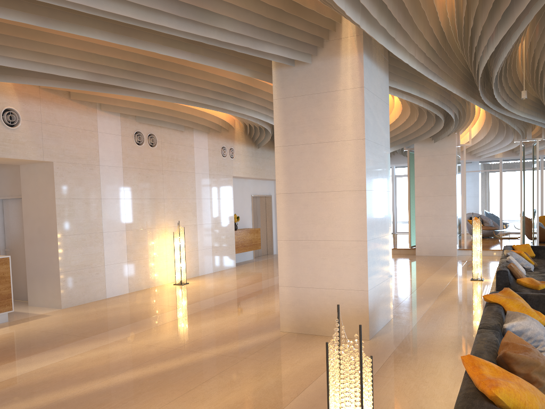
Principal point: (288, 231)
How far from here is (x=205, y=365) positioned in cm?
517

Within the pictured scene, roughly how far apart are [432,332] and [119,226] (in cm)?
648

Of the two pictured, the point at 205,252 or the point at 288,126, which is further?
the point at 205,252

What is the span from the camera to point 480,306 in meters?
7.61

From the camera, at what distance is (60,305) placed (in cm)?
838

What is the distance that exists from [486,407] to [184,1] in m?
4.21

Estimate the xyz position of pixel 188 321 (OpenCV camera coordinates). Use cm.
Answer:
(-153, 137, 719)

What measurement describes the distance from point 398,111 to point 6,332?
9.78m

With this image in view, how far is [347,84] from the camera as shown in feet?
19.1

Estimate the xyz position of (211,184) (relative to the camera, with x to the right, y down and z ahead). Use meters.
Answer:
(-2.06, -1.25, 12.47)

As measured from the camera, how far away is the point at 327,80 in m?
5.93

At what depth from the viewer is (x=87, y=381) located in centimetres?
479

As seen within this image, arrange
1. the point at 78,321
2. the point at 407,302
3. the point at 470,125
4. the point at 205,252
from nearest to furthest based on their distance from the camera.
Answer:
the point at 78,321
the point at 407,302
the point at 205,252
the point at 470,125

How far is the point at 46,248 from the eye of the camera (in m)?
8.45

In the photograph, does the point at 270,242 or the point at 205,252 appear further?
the point at 270,242

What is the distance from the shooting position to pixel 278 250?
6384 millimetres

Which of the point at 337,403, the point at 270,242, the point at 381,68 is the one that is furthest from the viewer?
the point at 270,242

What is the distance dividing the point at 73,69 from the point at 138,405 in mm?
4532

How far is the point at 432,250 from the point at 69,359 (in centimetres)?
1174

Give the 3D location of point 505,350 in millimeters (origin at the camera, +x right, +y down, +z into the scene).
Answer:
(1610, 878, 3502)

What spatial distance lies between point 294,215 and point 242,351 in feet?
6.11

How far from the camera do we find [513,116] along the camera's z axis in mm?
10416

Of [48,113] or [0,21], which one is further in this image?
[48,113]
